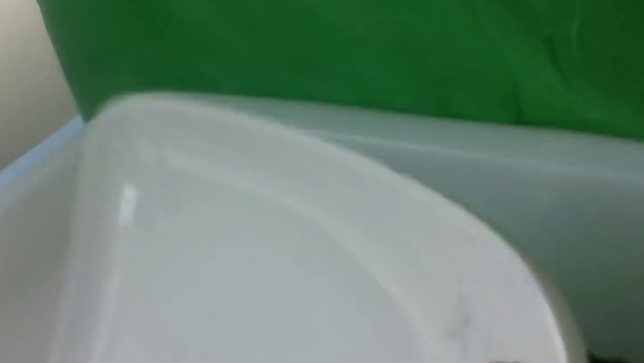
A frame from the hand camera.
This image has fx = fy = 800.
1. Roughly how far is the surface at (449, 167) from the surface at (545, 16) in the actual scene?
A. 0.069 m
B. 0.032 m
A
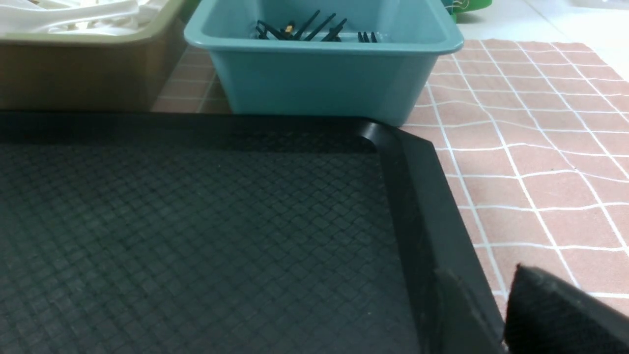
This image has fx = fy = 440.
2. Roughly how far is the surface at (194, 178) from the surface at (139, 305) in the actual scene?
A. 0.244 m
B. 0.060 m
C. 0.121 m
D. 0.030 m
C
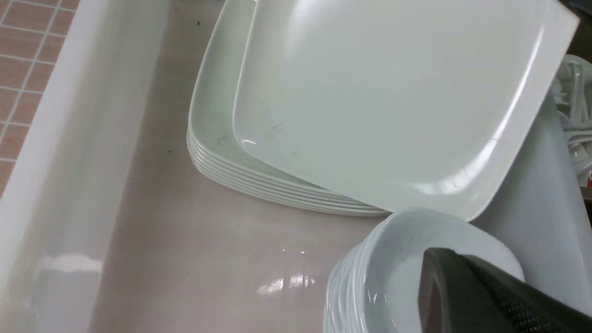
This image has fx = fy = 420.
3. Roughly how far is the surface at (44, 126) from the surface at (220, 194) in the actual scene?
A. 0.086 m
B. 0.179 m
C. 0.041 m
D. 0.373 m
B
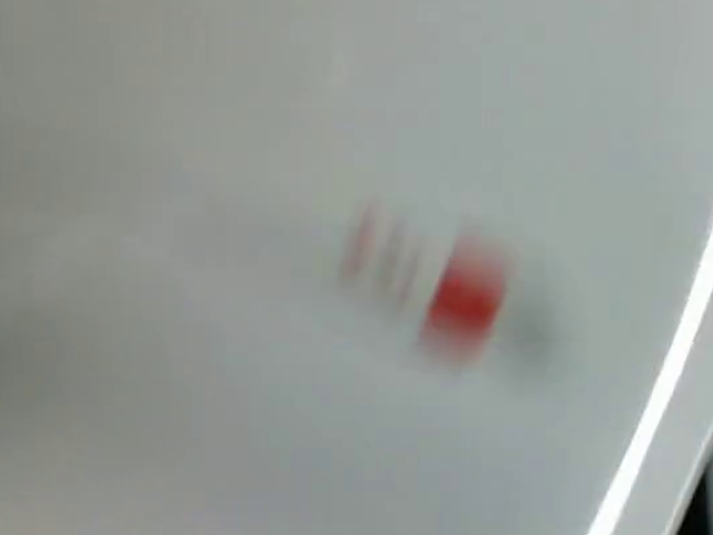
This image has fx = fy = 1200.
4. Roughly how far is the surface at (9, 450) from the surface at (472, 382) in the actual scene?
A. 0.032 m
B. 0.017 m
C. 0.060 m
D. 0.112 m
D
